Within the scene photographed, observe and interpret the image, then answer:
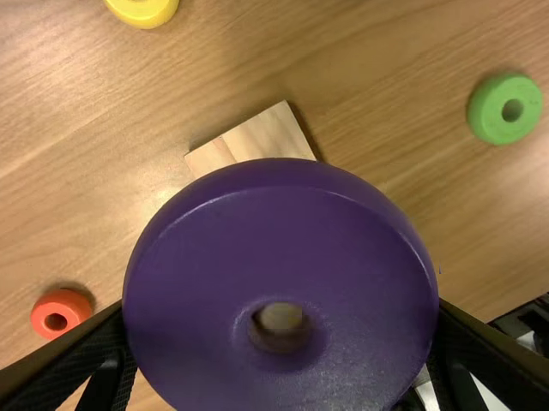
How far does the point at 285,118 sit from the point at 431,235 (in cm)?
17.1

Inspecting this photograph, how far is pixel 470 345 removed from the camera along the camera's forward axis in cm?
6.9

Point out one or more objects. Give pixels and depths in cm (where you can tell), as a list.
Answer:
- purple ring [284, 214]
- orange [59, 314]: 27.8 cm

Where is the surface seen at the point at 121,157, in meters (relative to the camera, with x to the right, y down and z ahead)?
(-0.118, -0.035, 0.252)

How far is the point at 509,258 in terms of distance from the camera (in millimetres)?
315

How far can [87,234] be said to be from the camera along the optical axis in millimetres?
267

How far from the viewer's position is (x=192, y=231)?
2.67 inches

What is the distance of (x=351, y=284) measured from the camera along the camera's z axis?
72 millimetres

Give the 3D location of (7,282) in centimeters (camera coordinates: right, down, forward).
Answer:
(-22.2, 6.5, 27.3)

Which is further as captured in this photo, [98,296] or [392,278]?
[98,296]

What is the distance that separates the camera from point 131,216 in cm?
26.6

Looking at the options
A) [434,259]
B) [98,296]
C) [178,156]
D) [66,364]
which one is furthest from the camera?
[434,259]

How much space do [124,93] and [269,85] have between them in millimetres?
104

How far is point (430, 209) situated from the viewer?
0.29 m

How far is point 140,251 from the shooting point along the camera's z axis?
7.2cm

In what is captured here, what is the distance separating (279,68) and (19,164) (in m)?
0.20

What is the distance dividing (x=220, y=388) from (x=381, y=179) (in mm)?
230

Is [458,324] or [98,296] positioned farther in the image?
[98,296]
